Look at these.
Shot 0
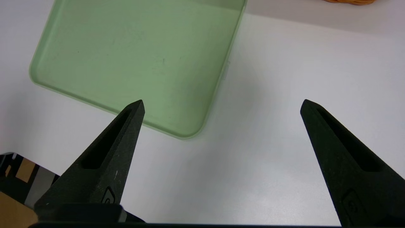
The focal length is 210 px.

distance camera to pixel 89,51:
39.1 centimeters
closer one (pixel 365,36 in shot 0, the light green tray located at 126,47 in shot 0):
pixel 365,36 in shot 0
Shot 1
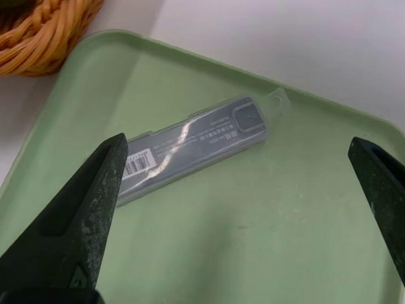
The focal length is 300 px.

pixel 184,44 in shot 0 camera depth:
34.7 centimeters
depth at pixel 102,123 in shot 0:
36.6 centimeters
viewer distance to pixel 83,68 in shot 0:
38.9 centimeters
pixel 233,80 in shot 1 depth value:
23.0 centimeters
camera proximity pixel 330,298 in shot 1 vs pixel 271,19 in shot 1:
pixel 330,298 in shot 1
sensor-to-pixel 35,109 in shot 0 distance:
40.5 centimeters
